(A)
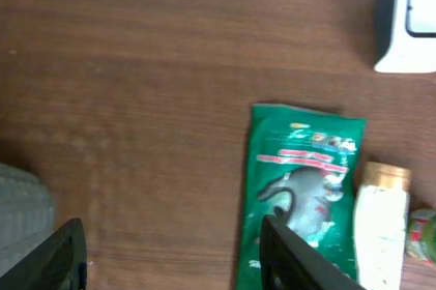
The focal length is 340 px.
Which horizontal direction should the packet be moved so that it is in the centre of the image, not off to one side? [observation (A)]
Left.
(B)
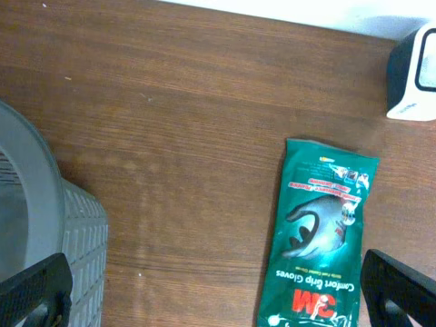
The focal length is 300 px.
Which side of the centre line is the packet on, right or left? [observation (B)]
Right.
